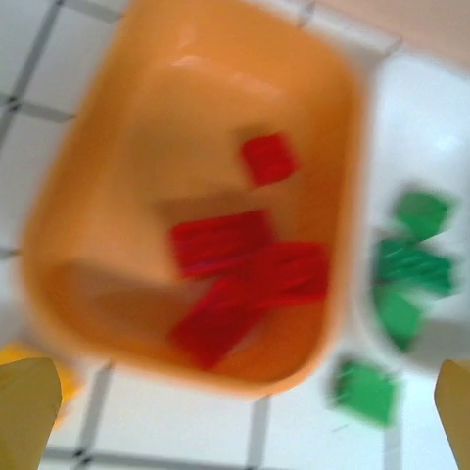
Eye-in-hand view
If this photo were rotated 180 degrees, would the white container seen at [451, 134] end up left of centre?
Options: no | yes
yes

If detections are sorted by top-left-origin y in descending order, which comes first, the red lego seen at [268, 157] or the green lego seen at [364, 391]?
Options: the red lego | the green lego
the green lego

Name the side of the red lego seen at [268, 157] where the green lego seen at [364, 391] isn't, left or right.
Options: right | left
left

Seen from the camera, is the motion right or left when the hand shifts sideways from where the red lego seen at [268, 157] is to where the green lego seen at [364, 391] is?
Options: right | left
right

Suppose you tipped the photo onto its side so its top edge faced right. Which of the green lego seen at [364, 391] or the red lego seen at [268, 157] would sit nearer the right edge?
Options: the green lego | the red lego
the red lego

